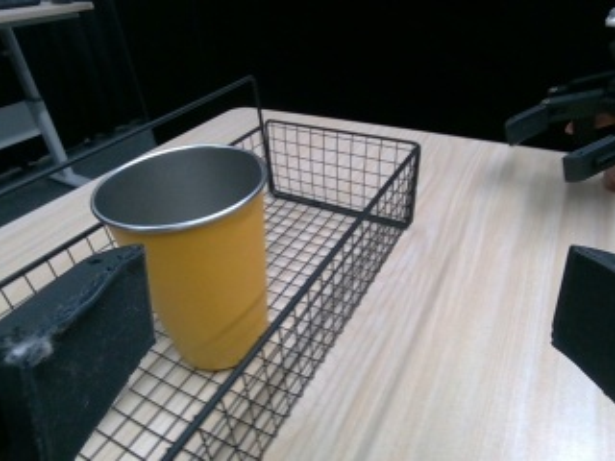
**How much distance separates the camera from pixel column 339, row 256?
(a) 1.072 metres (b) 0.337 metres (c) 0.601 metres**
(b)

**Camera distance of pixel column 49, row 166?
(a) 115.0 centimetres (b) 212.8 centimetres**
(b)

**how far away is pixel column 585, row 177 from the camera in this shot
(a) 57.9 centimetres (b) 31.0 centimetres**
(b)

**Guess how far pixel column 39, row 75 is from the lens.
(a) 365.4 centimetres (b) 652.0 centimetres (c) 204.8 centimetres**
(c)

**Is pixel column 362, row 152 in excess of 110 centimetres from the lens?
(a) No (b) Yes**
(a)

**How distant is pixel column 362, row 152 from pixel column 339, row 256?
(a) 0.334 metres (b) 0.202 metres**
(b)

